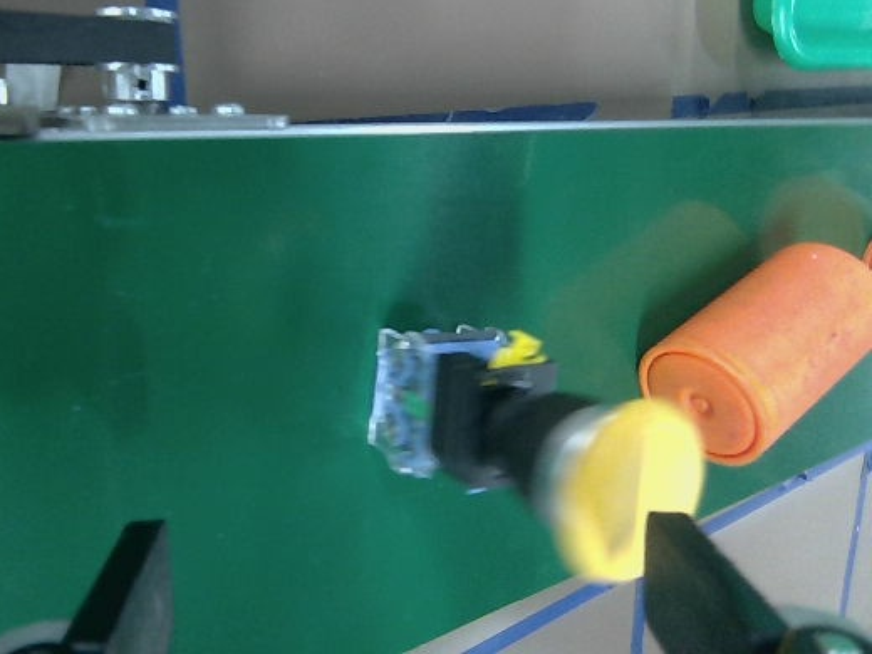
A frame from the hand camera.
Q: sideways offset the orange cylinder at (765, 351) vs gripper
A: Just about 12.5 centimetres right.
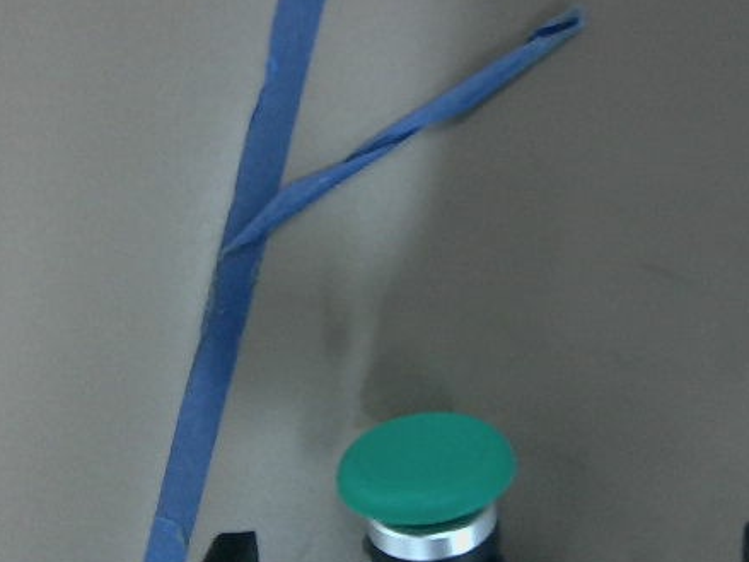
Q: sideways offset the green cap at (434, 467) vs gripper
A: Just about 1.2 centimetres left.
